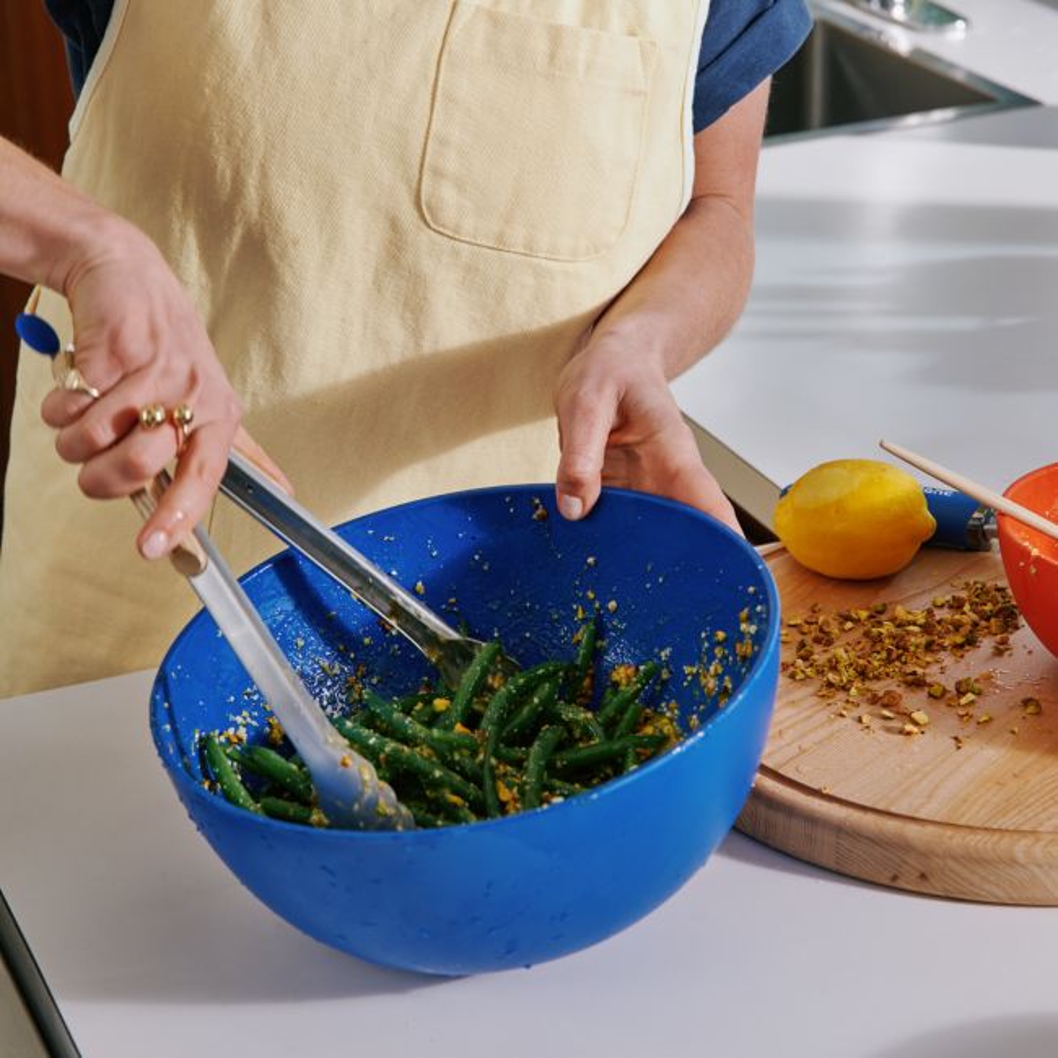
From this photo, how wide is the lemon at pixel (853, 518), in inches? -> about 2.6 inches
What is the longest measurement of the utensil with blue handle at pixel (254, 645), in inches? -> about 10.6 inches
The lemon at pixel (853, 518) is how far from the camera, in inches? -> about 52.0 inches
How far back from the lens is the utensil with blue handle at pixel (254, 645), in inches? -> about 41.7 inches
